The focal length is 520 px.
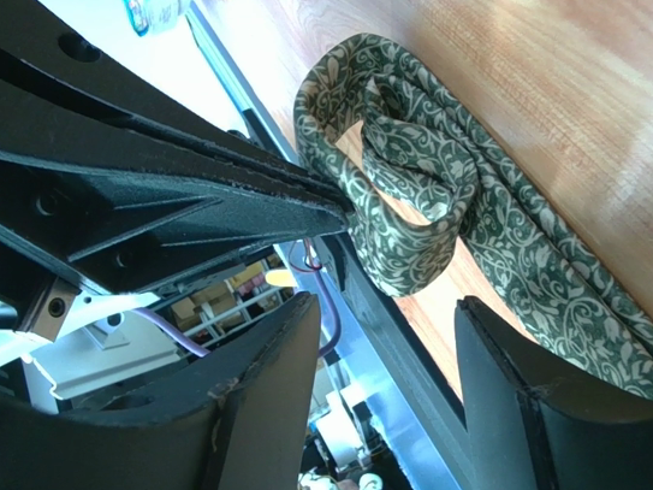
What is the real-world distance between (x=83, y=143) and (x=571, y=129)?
0.113 m

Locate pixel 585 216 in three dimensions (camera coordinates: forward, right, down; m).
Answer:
(0.117, 0.062, -0.007)

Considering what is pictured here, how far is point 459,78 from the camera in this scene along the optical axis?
0.463 feet

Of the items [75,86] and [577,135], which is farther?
[75,86]

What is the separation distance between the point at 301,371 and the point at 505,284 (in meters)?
0.064

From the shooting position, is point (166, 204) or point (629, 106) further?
point (166, 204)

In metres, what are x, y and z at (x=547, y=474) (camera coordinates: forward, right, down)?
(0.058, 0.026, 0.027)

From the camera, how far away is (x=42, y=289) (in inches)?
6.57

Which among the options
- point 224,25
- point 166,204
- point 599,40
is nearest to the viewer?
point 599,40

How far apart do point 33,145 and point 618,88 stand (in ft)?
0.410

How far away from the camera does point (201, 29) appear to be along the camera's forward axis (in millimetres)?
605

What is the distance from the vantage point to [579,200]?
0.117 metres

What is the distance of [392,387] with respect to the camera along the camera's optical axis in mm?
498

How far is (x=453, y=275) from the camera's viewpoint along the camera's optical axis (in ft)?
0.722

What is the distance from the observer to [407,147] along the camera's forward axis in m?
0.158

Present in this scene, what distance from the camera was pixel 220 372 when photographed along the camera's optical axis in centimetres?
8.8

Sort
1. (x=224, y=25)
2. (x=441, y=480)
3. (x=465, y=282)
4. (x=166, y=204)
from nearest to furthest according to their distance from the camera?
(x=166, y=204)
(x=465, y=282)
(x=224, y=25)
(x=441, y=480)

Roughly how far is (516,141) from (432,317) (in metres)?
0.165

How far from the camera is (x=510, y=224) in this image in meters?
0.136

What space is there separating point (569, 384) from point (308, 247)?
42.6cm

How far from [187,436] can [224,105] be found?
656mm

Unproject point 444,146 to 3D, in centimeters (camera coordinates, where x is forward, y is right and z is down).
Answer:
(15.0, 3.5, -2.9)
